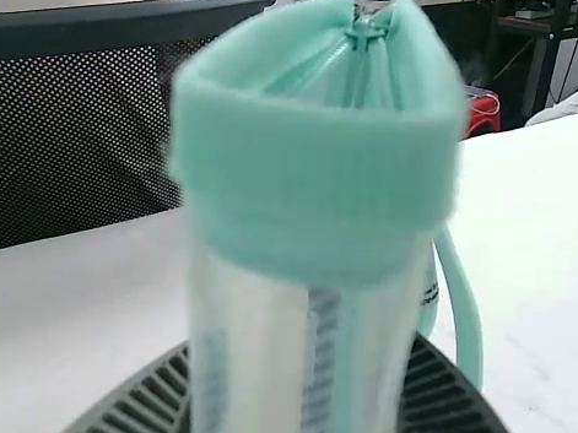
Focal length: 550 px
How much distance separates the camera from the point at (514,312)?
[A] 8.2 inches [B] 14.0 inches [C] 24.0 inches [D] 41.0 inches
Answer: [B] 14.0 inches
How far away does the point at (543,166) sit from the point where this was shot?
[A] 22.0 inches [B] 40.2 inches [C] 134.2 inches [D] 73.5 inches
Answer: [A] 22.0 inches
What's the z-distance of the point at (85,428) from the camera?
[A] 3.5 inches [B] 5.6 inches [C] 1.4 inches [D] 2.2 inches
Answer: [A] 3.5 inches
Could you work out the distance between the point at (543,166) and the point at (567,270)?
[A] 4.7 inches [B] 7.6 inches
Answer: [B] 7.6 inches
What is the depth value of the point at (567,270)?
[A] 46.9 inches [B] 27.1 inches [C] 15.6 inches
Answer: [C] 15.6 inches
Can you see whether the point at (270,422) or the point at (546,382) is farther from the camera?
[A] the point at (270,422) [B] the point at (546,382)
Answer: [B] the point at (546,382)
